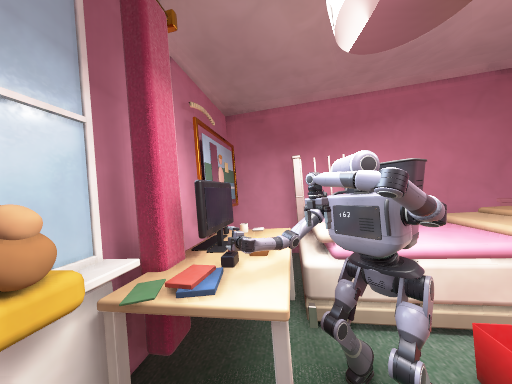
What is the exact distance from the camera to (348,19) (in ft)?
2.901

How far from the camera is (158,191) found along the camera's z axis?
104.9 centimetres

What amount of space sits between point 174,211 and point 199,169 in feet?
3.247

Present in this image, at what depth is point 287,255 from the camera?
3.718 feet

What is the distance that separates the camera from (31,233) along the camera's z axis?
1.764 feet

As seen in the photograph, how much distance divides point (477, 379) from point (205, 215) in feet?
5.998

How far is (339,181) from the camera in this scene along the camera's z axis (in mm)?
695

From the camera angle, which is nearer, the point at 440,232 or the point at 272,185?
the point at 440,232

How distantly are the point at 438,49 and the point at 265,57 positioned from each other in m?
2.102

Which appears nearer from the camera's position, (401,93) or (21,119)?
(21,119)

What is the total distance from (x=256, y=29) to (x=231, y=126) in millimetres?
1905

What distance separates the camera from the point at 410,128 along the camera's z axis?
296.4 cm

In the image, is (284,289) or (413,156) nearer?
(284,289)

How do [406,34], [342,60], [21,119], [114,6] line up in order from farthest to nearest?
[342,60] → [114,6] → [406,34] → [21,119]

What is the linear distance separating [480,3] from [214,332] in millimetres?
3761

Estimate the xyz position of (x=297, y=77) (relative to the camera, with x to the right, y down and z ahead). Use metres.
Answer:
(0.574, -1.585, 2.517)

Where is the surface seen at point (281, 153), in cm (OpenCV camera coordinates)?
(47.2, -71.3, 336.9)

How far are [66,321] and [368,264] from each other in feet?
4.557

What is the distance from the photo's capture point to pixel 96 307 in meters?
0.828

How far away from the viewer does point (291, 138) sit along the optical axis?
3.331 m

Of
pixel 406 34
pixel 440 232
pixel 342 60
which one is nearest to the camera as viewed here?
pixel 406 34

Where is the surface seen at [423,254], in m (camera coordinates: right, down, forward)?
(1.296, 0.484, 1.407)

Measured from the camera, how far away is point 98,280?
2.471 feet
